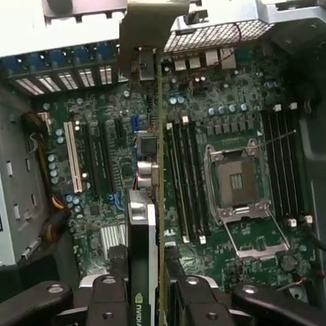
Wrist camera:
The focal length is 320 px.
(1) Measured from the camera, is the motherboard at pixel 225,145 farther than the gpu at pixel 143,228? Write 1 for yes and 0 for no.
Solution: 1
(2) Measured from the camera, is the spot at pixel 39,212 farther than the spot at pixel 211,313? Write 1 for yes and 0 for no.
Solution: 1
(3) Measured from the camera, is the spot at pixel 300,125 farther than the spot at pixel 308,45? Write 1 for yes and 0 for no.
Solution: 1
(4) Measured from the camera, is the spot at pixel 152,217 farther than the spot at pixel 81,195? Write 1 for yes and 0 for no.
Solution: 0
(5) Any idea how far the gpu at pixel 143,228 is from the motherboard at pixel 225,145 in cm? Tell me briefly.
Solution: About 30.8 cm apart.
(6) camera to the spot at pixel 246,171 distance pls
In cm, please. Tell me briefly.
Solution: The spot at pixel 246,171 sits about 42.5 cm away.
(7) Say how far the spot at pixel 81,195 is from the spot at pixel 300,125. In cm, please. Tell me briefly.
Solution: It comes to 29.3 cm.
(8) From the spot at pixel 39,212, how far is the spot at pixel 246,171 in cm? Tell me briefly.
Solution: ~25.9 cm
